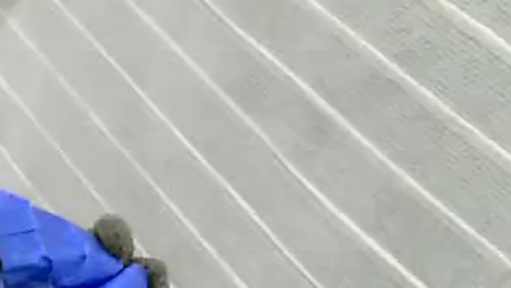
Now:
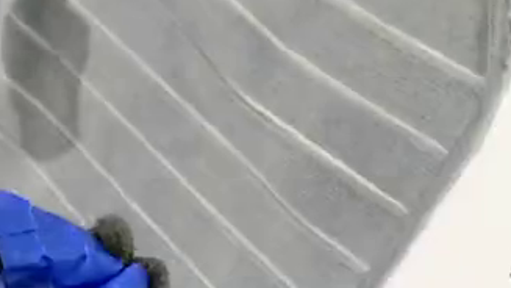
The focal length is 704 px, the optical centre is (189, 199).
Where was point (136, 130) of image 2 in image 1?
[171, 191]
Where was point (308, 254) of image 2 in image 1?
out of view
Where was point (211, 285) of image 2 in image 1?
out of view
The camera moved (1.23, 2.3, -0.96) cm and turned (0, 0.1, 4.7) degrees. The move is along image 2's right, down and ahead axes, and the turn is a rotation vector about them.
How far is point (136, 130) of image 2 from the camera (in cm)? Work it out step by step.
In image 1: (171, 191)
Lens distortion: small
Corrected for the turn = (171, 191) rotated by (0, -0.1, -4.7) degrees = (169, 193)
Shift in y = 193 - 130 = 63 px
Pixels from centre = 193 - 199 = -6 px
Depth = (focal length × move down - pixels from centre × move ahead) / shift = (704 × 2.3 - (-6) × (-0.96)) / 63 = (1619.2 - 5.76) / 63 = 1613.44 / 63 = 25.6 cm
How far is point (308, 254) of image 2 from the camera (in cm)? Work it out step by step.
In image 1: out of view, so can't triangulate
Estimated depth ≈ 22.3 cm
